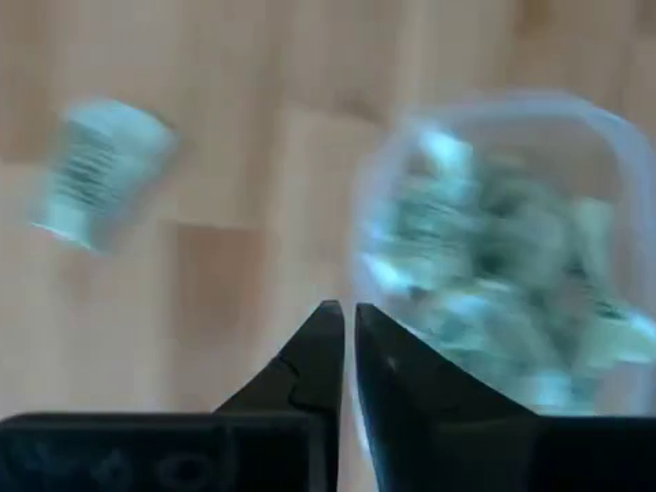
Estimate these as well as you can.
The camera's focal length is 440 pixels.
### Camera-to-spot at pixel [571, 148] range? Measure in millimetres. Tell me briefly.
Maybe 187 millimeters.

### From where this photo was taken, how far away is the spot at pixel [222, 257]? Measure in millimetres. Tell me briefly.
183 millimeters from the camera.

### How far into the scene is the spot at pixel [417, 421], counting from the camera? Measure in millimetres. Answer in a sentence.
I'd estimate 61 millimeters.

